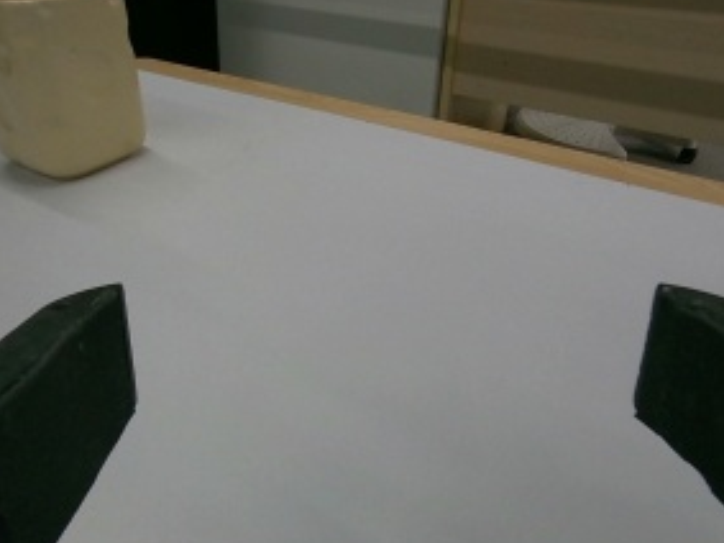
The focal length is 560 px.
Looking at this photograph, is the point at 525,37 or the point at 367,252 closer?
the point at 367,252

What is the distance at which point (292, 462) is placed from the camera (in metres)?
0.185

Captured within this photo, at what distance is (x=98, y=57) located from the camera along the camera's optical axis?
335 millimetres

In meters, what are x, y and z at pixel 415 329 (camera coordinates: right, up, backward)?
(0.023, -0.025, -0.245)

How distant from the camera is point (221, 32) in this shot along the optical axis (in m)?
1.760

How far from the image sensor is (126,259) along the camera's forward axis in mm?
280

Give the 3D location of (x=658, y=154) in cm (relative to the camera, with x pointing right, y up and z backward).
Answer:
(102.0, 40.2, -195.9)

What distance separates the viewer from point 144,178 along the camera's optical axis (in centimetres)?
36.1

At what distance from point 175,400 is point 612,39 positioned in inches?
54.01

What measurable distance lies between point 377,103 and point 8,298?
1.474 metres

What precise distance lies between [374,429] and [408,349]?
0.045 meters

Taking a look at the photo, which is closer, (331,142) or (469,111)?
(331,142)

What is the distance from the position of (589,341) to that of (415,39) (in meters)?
1.379

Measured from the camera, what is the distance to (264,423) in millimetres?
198

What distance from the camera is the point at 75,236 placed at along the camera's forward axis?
29.7cm

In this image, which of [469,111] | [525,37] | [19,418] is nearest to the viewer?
[19,418]

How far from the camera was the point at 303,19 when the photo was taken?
1.594 meters

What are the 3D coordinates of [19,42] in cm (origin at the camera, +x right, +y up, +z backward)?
(-19.3, 12.9, -30.1)

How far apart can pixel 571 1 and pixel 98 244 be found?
1307mm

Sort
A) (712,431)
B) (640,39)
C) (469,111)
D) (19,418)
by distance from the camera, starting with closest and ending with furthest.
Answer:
(19,418) < (712,431) < (640,39) < (469,111)

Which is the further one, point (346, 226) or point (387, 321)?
point (346, 226)

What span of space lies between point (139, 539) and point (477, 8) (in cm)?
147.0

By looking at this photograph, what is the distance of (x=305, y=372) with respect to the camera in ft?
0.720
